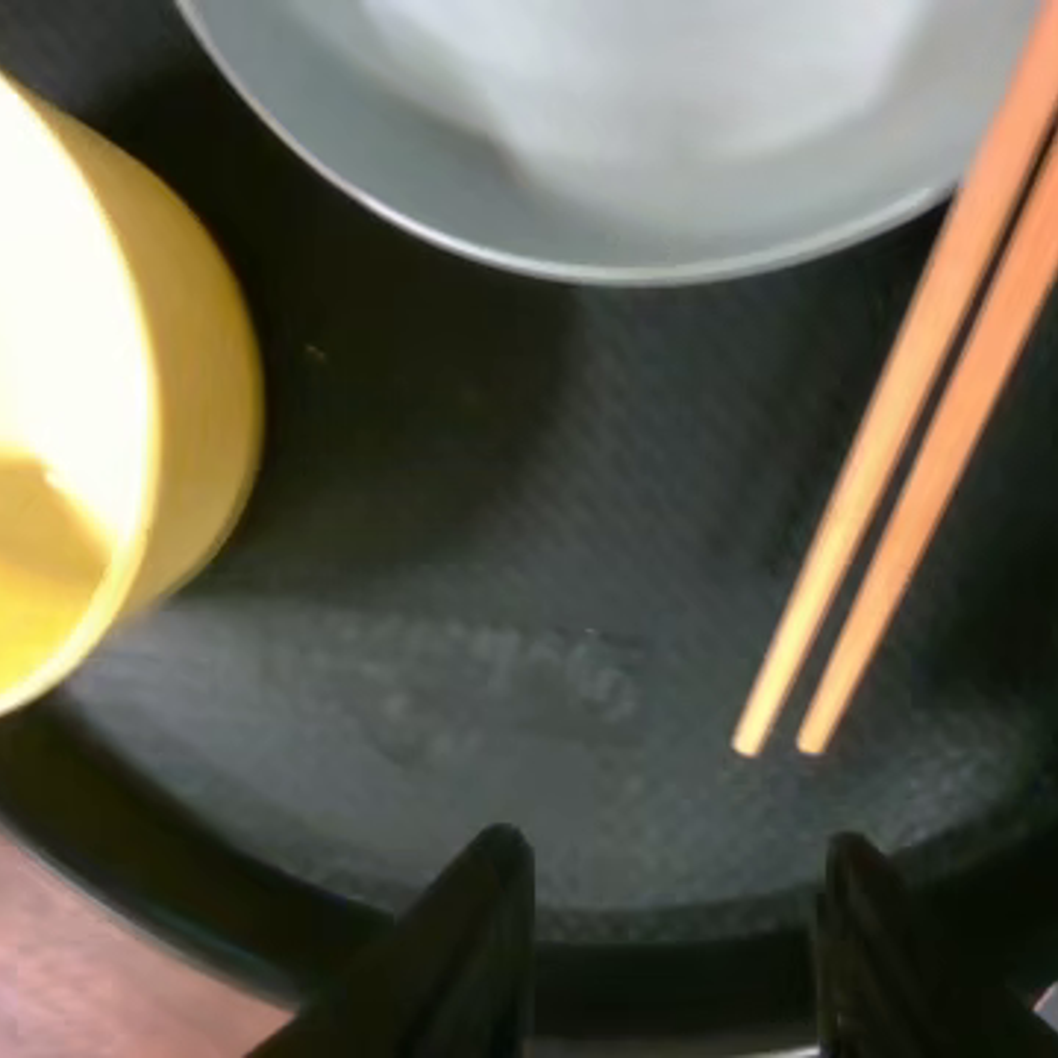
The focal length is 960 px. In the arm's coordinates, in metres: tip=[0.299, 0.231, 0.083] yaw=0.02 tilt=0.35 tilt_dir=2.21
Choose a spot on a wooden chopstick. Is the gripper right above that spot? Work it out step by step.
Wooden chopstick: pixel (824, 568)
Going straight down, the gripper lands at: (765, 646)
Offset right in the image ≈ 0.010 m
Offset up in the image ≈ 0.016 m
Image right, in the arm's axes = (cos(yaw), sin(yaw)) = (cos(0.02), sin(0.02)) = (1.000, 0.020)
Image up, in the arm's axes = (-sin(yaw), cos(yaw)) = (-0.020, 1.000)
Move = offset right × image right + offset up × image up = 0.010 × (1.000, 0.020) + 0.016 × (-0.020, 1.000) = (0.010, 0.016) m
New position = tip + move = (0.299, 0.231) + (0.010, 0.016) = (0.309, 0.247) m
Distance to move = √(0.010² + 0.016²) = 0.019 m
Lined up (within 0.02 m)? 0.019 < 0.02, so yes
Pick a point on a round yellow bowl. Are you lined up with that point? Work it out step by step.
Round yellow bowl: pixel (1, 357)
Going straight down, the gripper lands at: (765, 646)
Offset right in the image ≈ -0.163 m
Offset up in the image ≈ 0.054 m
Image right, in the arm's axes = (cos(yaw), sin(yaw)) = (cos(0.02), sin(0.02)) = (1.000, 0.020)
Image up, in the arm's axes = (-sin(yaw), cos(yaw)) = (-0.020, 1.000)
Move = offset right × image right + offset up × image up = -0.163 × (1.000, 0.020) + 0.054 × (-0.020, 1.000) = (-0.164, 0.051) m
New position = tip + move = (0.299, 0.231) + (-0.164, 0.051) = (0.135, 0.282) m
Distance to move = √((-0.164)² + 0.051²) = 0.172 m
Lined up (within 0.02 m)? 0.172 ≥ 0.02, so no
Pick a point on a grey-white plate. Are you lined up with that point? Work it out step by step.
Grey-white plate: pixel (612, 142)
Going straight down, the gripper lands at: (765, 646)
Offset right in the image ≈ -0.028 m
Offset up in the image ≈ 0.092 m
Image right, in the arm's axes = (cos(yaw), sin(yaw)) = (cos(0.02), sin(0.02)) = (1.000, 0.020)
Image up, in the arm's axes = (-sin(yaw), cos(yaw)) = (-0.020, 1.000)
Move = offset right × image right + offset up × image up = -0.028 × (1.000, 0.020) + 0.092 × (-0.020, 1.000) = (-0.030, 0.091) m
New position = tip + move = (0.299, 0.231) + (-0.030, 0.091) = (0.269, 0.322) m
Distance to move = √((-0.030)² + 0.091²) = 0.096 m
Lined up (within 0.02 m)? 0.096 ≥ 0.02, so no
